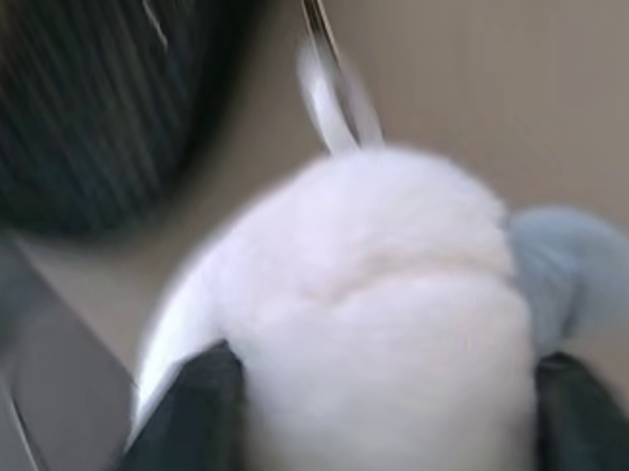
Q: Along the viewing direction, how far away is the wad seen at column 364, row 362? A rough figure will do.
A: 104 millimeters
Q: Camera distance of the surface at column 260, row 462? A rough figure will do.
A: 104 millimeters
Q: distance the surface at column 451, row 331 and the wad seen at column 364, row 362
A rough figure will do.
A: 13 millimeters
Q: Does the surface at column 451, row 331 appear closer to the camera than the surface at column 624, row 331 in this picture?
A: yep
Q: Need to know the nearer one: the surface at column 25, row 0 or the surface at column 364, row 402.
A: the surface at column 364, row 402
